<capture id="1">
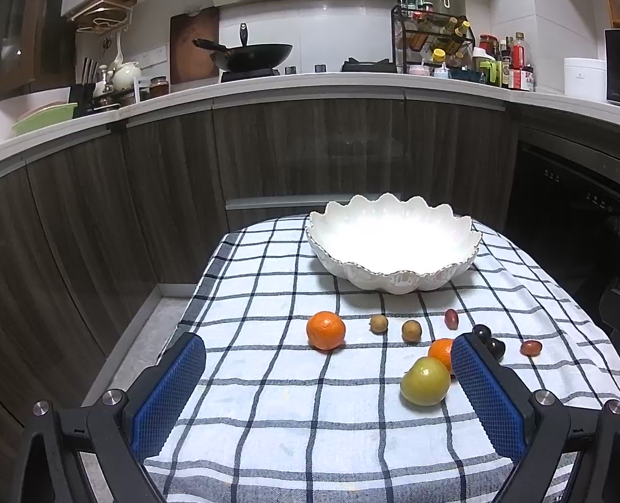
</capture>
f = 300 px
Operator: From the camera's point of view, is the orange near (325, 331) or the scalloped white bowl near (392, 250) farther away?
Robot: The scalloped white bowl
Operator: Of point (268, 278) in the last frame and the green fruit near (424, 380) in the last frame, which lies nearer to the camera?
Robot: The green fruit near (424, 380) in the last frame
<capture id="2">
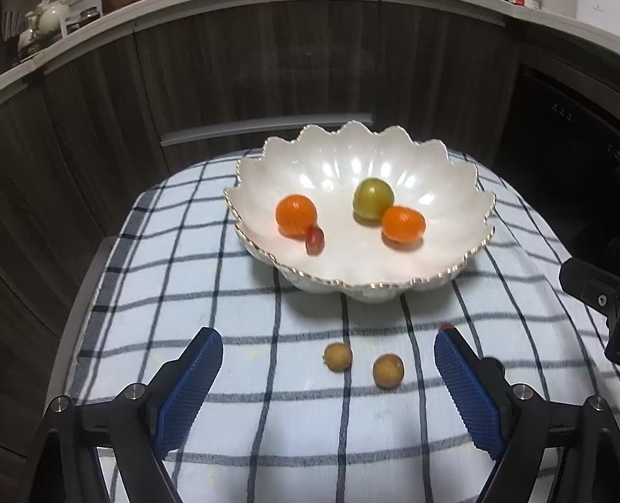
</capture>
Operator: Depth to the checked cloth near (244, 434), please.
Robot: 19.0 cm
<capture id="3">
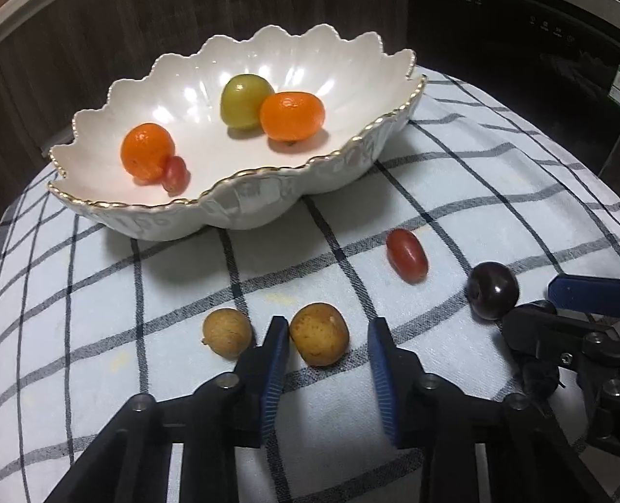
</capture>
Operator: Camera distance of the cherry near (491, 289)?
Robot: 11.6 cm
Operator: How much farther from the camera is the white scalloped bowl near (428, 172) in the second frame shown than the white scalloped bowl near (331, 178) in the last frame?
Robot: 22.0 cm
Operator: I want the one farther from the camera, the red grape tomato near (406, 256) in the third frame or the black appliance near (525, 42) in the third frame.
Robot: The black appliance
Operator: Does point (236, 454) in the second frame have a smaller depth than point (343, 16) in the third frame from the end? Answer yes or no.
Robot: Yes
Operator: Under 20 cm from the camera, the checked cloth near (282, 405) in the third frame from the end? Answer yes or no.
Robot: No
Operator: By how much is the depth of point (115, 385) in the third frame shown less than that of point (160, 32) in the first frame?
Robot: 95.6 cm
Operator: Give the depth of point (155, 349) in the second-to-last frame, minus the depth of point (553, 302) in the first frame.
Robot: -9.2 cm
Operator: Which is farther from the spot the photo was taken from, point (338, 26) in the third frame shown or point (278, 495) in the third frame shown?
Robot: Point (338, 26) in the third frame shown
